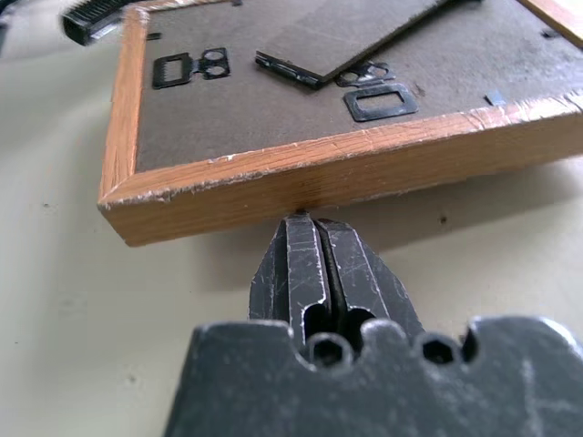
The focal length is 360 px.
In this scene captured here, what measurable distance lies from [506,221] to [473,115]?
0.165 feet

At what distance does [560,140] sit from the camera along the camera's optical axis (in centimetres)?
10.9

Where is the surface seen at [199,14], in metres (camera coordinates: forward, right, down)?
(0.166, -0.040, -0.095)

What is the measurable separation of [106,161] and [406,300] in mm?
91

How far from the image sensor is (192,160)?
104 millimetres

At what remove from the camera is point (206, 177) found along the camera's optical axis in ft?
0.31

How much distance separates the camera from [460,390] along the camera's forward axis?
0.04 m

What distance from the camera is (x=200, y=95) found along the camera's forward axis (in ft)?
0.41

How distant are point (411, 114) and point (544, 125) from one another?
0.04 m

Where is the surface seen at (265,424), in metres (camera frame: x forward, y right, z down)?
(0.039, -0.002, 0.023)

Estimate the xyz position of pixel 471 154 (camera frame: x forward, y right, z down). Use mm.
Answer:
(105, 54, -19)

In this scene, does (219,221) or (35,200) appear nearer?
(219,221)

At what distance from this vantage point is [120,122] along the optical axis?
4.65 inches

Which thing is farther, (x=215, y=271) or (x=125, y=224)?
(x=215, y=271)

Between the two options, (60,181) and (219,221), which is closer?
(219,221)

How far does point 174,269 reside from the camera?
0.14 m

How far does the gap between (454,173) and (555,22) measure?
83 mm

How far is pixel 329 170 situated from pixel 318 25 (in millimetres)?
77

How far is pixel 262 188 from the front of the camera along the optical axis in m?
0.10

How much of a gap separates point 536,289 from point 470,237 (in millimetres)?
26

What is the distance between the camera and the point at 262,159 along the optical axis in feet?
0.32
